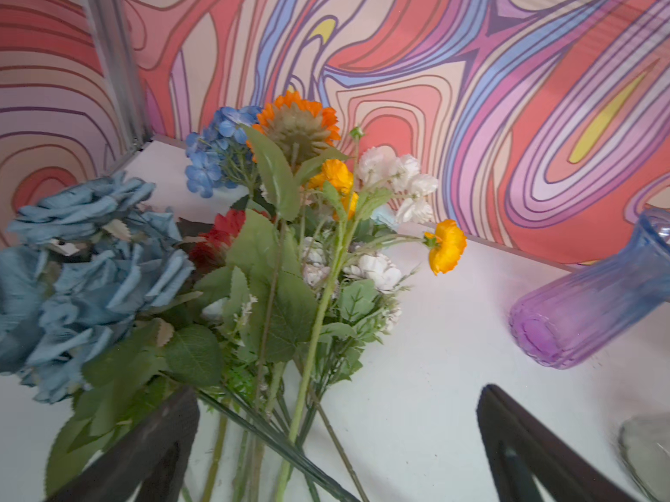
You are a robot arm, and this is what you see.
**Question:** If I tell someone standing where the camera is to look right of the stem near [223, 427] to find the purple vase near [569, 317], is that correct advice?
**Answer:** Yes.

**Question:** Suppose the image is cut in two down the middle and only the left piece is saved. Is the stem near [223, 427] in the saved piece?
**Answer:** Yes.

**Question:** Which direction, left or right, would the purple vase near [569, 317] travel in this view if relocated farther from the gripper on the same side?
**Answer:** Right.

